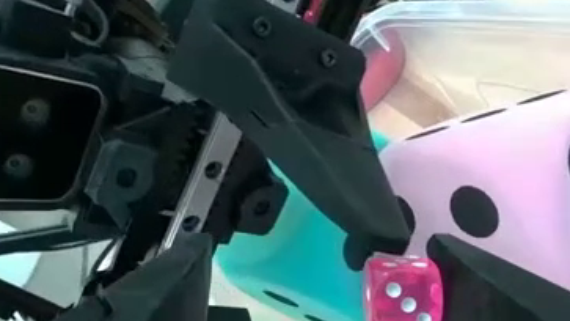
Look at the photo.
Operator: So is the pink die @ 402,279 left of the fingers, or right of them?
Robot: Right.
Operator: How far away does the pink die @ 402,279 sit from the point where this was shot in centimetres?
Robot: Approx. 9.9 cm.
